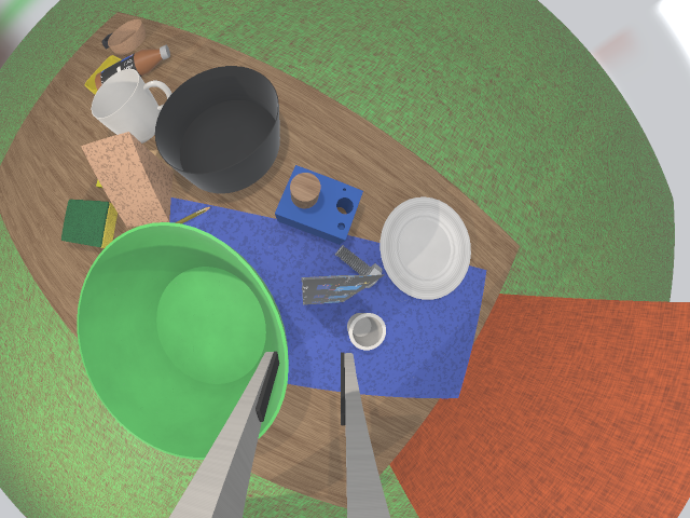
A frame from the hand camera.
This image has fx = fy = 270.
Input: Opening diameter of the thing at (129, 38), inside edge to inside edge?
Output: 9.1 centimetres
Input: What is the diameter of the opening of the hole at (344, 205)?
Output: 2.3 centimetres
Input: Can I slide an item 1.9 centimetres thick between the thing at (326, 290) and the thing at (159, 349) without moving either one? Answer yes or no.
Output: Yes
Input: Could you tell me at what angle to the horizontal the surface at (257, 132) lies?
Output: 0°
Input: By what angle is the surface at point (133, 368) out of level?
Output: 75°
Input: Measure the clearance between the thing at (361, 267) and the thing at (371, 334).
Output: 3.6 centimetres
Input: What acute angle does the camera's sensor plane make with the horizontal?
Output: 10°
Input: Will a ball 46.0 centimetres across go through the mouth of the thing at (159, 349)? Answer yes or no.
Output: No
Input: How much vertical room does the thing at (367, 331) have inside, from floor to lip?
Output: 4.2 centimetres
